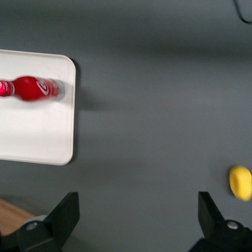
Wrist-cam up/down from the gripper's centerline toward the coke bottle near (27, 88): Up
gripper approach distance the coke bottle near (27, 88): 21.6 centimetres
side shift to align with the coke bottle near (27, 88): Left by 20.8 centimetres
